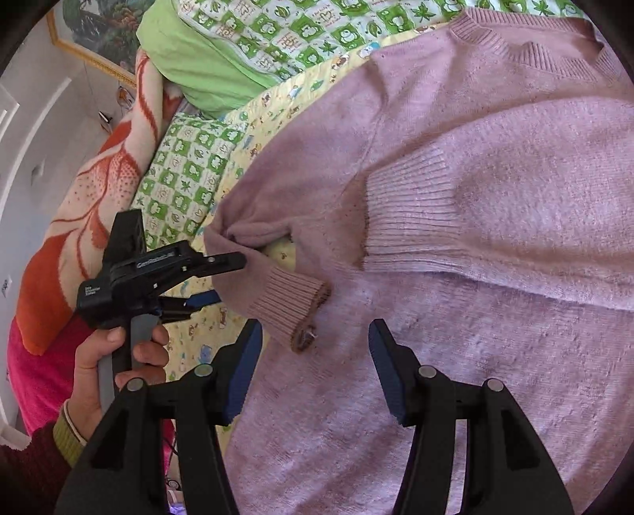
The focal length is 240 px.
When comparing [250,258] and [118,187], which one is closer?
[250,258]

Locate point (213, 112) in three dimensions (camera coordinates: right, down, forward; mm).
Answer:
(-247, -363, 478)

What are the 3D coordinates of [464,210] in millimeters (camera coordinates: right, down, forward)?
(93, -32, 130)

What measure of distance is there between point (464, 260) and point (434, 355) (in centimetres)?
5.5

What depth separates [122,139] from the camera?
367mm

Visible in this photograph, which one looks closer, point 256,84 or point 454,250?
point 454,250

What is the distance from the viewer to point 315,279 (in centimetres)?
17.3

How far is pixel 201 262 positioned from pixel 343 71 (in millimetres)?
279

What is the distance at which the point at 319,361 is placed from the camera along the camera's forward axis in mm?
154

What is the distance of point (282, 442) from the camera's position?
0.142 meters

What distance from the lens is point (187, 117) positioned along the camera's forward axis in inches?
17.35

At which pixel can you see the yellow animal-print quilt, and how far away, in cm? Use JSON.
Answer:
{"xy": [274, 111], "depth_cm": 33.8}

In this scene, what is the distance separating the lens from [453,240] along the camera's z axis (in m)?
0.131

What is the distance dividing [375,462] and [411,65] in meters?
0.324

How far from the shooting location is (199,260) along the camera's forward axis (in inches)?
6.89

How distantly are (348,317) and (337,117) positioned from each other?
0.187 metres

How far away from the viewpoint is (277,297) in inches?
7.23

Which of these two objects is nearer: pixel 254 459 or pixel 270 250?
pixel 254 459
